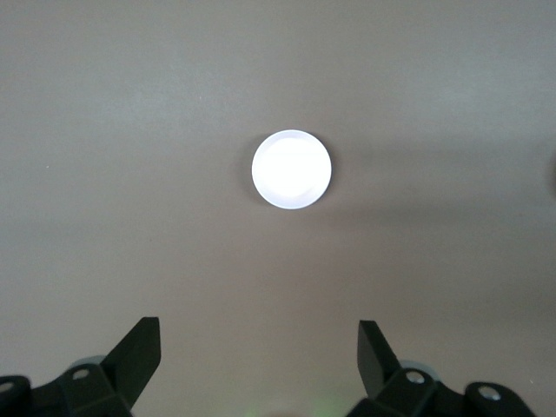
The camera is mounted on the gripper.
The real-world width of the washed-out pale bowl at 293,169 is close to 12.4 cm.
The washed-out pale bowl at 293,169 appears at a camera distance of 54.8 cm.
